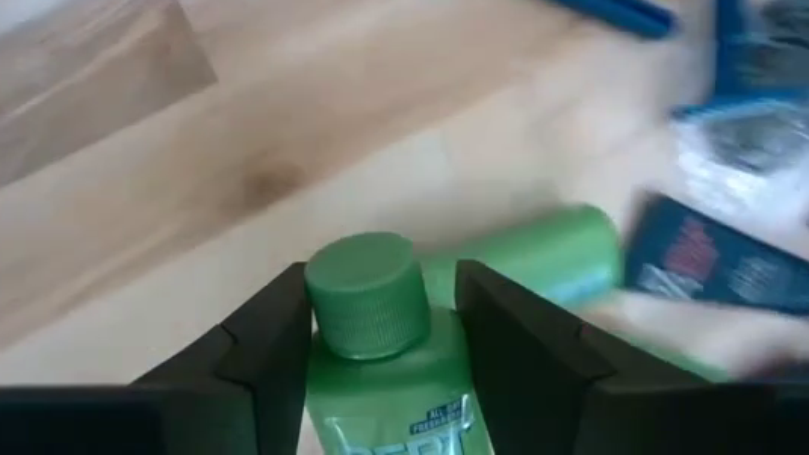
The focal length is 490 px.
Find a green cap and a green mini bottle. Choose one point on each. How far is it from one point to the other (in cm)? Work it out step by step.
Green cap: pixel (365, 281), depth ~ 8.8 cm
Green mini bottle: pixel (392, 402), depth ~ 8.8 cm
Gap in the image plane ~ 2.2 cm
Depth gap = 8.8 - 8.8 = 0.0 cm
Distance = sqrt(gap in the image plane**2 + depth gap**2) = sqrt(2.2**2 + 0.0**2) = 2.2 cm
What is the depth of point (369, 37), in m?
0.159
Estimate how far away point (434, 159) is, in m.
0.180
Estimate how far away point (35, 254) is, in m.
0.154
